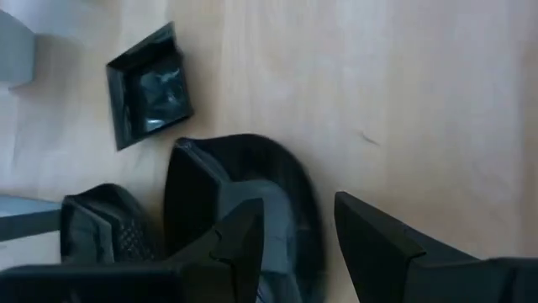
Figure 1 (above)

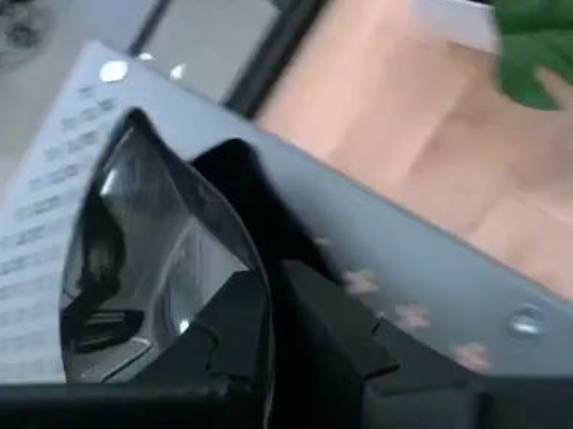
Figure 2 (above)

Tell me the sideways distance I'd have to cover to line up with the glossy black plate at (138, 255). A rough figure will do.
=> 3 cm left.
